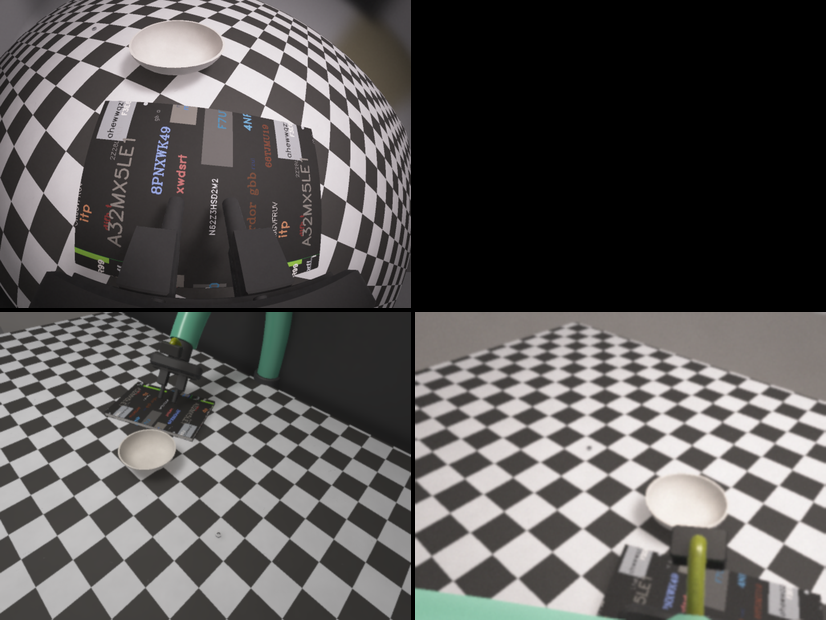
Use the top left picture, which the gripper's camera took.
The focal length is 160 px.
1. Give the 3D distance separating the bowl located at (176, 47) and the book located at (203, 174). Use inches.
about 7.5 inches
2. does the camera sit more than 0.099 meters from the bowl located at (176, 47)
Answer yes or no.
yes
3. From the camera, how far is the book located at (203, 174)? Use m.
about 0.139 meters
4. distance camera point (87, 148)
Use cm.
about 14.1 centimeters
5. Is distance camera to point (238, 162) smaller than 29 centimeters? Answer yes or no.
yes
